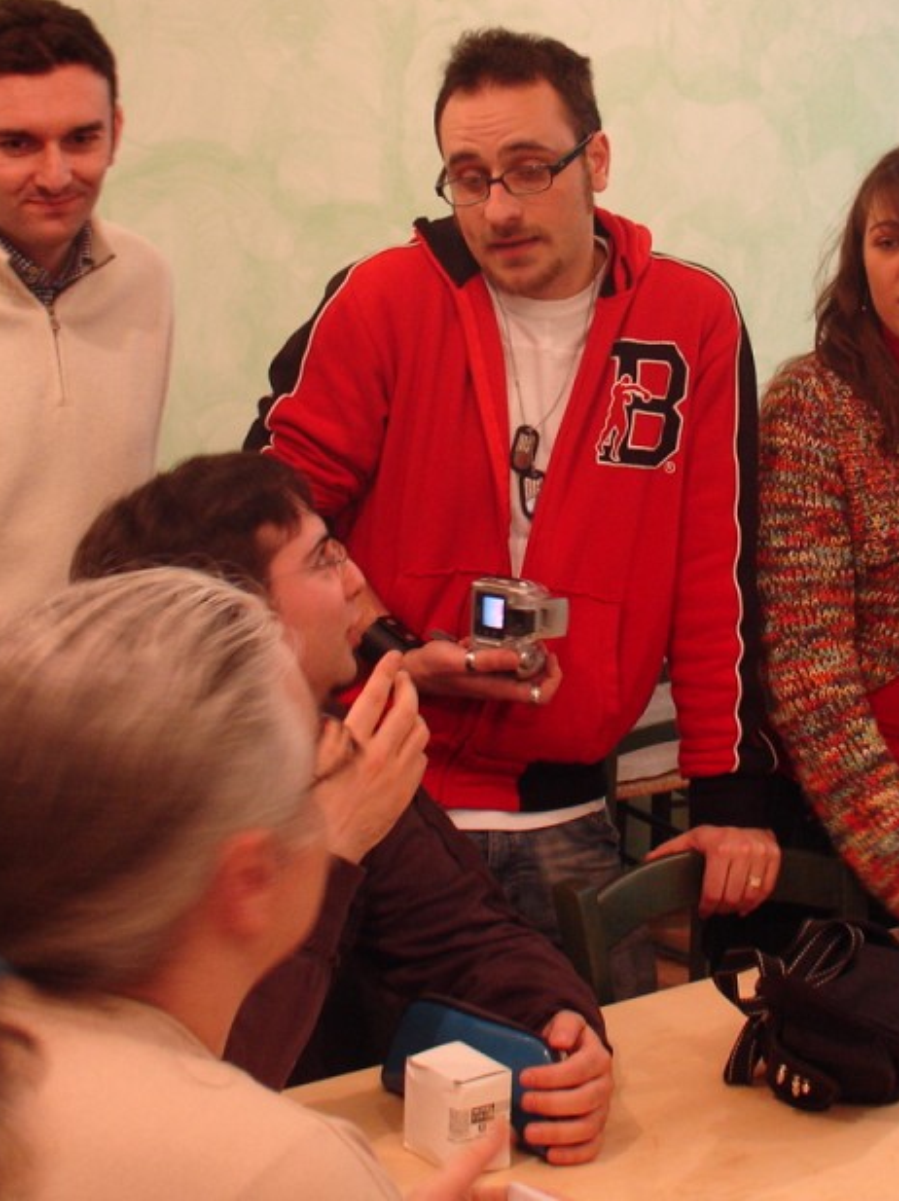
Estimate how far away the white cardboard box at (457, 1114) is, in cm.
177.1
